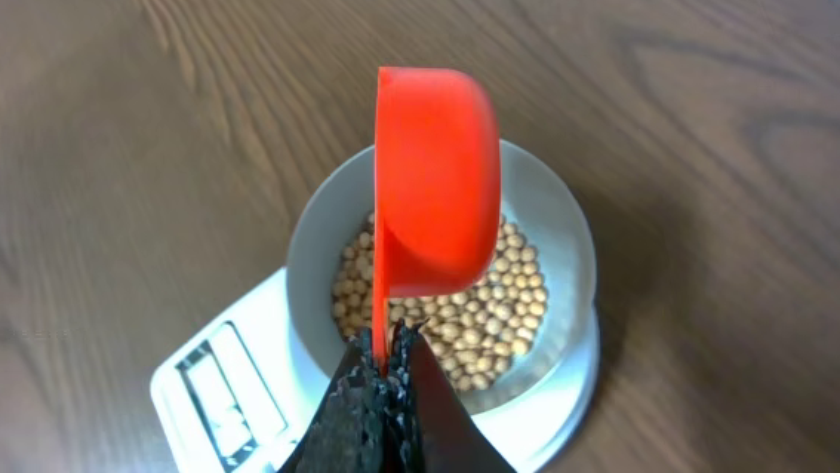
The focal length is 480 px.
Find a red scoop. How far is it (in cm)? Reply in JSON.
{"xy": [434, 123], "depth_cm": 10.1}
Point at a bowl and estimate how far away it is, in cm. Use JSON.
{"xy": [537, 200], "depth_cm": 20.3}
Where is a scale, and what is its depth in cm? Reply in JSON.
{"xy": [237, 386], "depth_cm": 25.1}
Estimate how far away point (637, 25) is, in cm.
31.6
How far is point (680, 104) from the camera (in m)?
0.28
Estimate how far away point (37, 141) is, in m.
0.41
